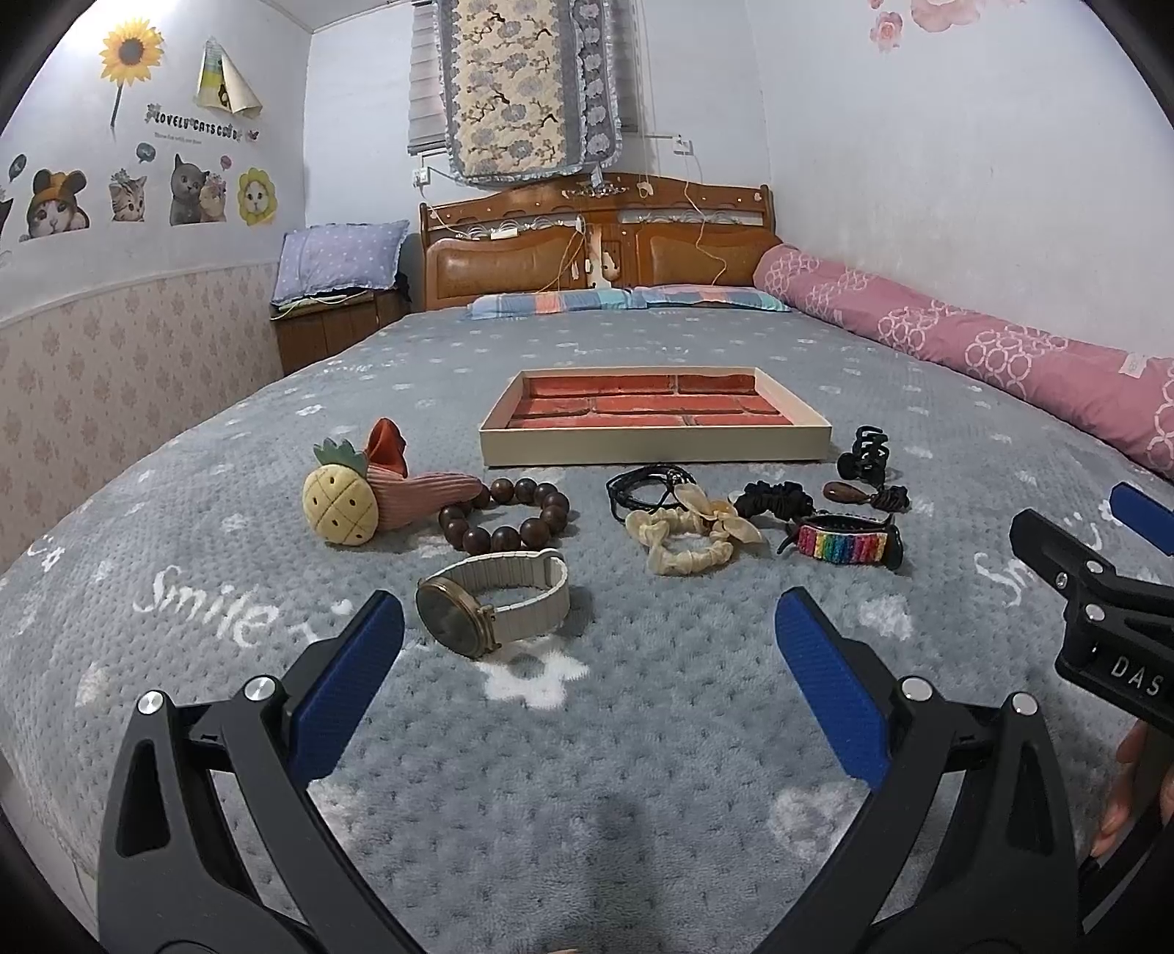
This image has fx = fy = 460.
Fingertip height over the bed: 8 cm
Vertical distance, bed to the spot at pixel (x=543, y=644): 0 cm
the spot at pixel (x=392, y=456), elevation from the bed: 4 cm
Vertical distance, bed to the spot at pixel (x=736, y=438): 2 cm
